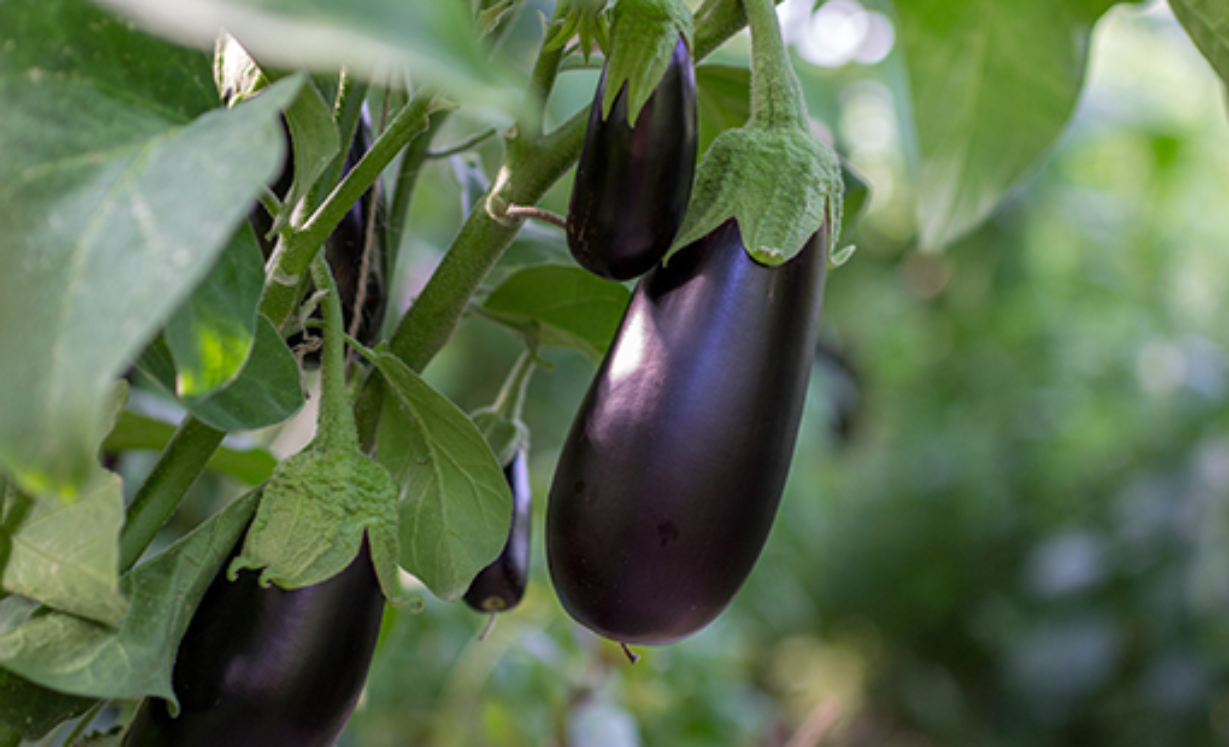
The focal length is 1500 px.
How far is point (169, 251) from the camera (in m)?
0.364
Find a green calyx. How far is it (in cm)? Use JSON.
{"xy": [326, 490], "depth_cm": 52.3}
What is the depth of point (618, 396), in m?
0.520
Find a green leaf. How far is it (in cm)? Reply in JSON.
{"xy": [439, 483], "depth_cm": 57.0}
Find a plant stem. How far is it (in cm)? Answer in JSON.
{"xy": [338, 208], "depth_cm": 51.8}
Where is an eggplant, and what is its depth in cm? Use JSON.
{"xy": [683, 442], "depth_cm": 50.8}
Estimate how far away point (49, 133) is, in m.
0.395
